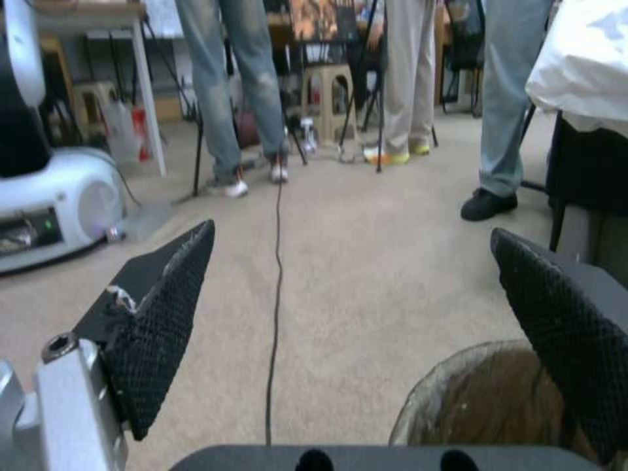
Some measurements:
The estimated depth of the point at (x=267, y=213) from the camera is one hundred twenty-eight centimetres.
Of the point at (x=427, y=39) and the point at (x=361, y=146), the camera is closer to the point at (x=427, y=39).
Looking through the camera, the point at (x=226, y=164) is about one hundred thirty-eight centimetres away.
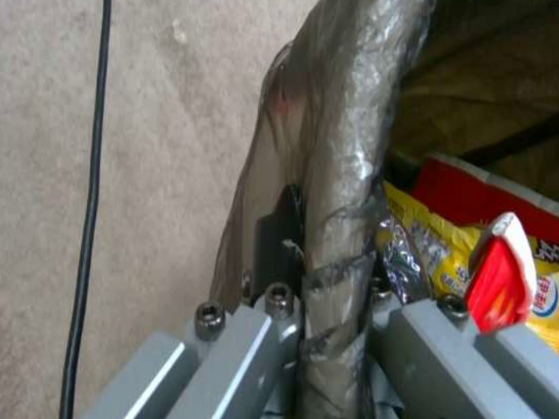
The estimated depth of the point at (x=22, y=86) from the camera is thirty-five centimetres.
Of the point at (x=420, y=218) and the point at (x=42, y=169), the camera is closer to the point at (x=420, y=218).
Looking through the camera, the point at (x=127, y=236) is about thirty-five centimetres away.
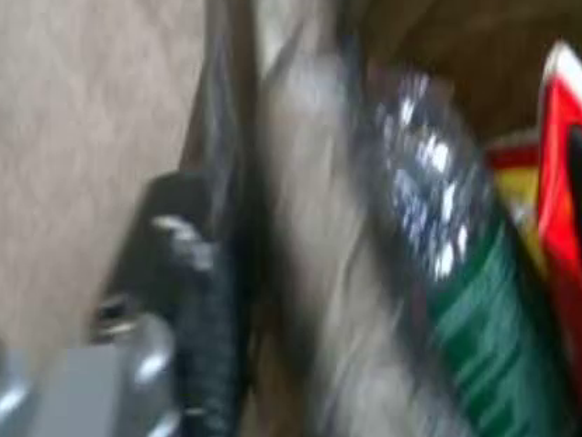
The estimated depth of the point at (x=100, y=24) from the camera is thirty-seven centimetres.
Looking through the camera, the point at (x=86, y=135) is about thirty-six centimetres away.
